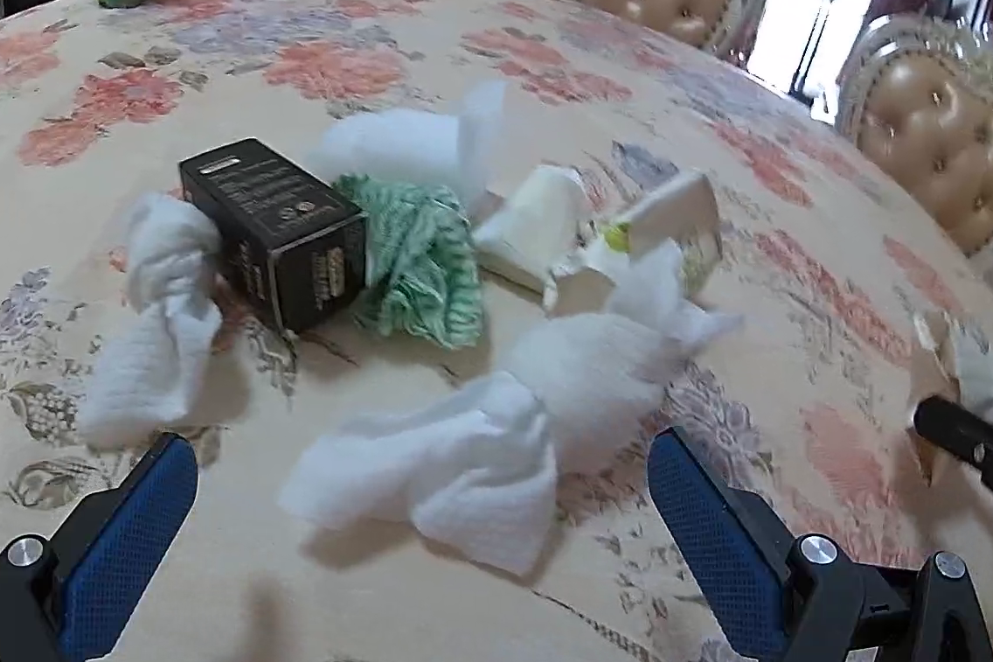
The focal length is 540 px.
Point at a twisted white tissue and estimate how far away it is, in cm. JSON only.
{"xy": [507, 433], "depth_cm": 13.9}
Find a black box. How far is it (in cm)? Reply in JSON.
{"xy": [274, 226], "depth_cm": 17.2}
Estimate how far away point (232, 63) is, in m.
0.392
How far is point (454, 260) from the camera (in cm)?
20.2
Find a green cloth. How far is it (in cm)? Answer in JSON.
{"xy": [420, 259], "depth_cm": 19.5}
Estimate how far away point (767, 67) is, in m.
4.056
